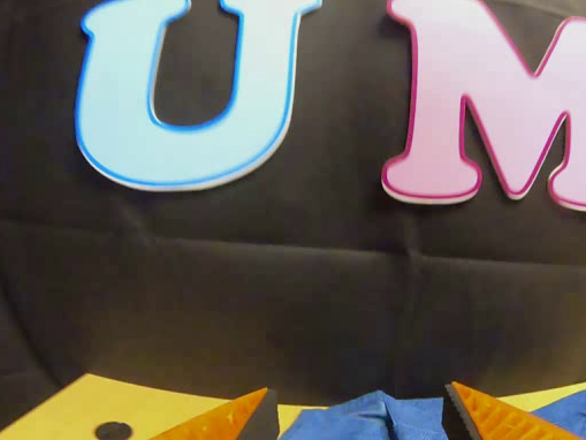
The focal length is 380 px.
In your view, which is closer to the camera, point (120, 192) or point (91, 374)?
point (120, 192)

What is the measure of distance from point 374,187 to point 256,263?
0.560ft

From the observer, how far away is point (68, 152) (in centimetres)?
44.3

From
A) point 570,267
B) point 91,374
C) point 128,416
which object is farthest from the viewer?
point 91,374

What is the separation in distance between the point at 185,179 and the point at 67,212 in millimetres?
209

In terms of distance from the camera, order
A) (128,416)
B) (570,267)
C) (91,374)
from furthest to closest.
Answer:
1. (91,374)
2. (128,416)
3. (570,267)

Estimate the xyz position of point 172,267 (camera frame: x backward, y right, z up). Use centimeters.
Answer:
(-45.7, -15.8, -6.5)

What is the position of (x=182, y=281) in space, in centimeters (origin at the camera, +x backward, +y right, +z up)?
(-45.8, -14.5, -8.6)

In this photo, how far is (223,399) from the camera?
19.52 inches

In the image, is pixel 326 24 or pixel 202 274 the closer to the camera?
pixel 326 24

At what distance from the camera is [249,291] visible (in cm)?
44.6

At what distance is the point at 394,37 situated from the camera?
0.372 metres

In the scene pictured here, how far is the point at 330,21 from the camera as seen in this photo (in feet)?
1.252

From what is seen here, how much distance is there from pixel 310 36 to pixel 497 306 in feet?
1.445

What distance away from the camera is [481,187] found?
0.377 metres

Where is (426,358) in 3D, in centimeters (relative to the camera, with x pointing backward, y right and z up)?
(-42.5, 17.0, -20.5)

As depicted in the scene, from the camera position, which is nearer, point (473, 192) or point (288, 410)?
point (473, 192)

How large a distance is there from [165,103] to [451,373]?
541 millimetres

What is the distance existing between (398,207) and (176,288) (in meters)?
0.302

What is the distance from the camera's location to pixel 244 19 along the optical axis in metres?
0.388

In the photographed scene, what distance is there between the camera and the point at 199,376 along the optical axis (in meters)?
0.492

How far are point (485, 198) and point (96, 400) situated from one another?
642mm

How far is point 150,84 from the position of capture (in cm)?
40.8
